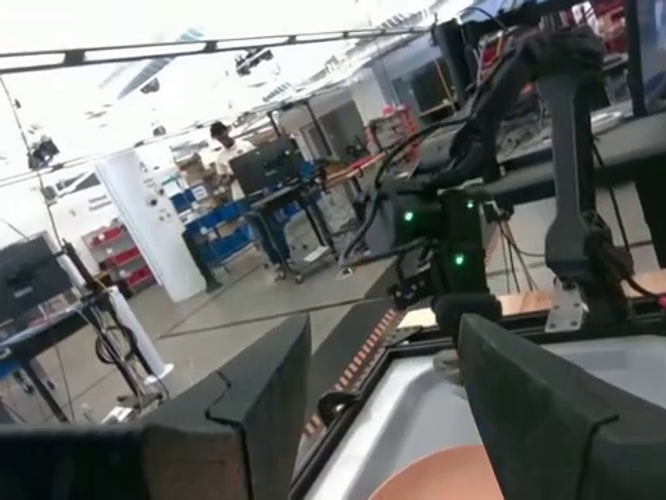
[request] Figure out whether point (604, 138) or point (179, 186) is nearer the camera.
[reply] point (604, 138)
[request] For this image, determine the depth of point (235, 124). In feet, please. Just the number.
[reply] 19.1
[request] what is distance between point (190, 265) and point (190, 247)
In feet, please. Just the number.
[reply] 0.8
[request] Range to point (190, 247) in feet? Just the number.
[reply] 19.2
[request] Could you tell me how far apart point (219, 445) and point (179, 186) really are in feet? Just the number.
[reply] 20.1
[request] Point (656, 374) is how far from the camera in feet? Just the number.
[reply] 1.7
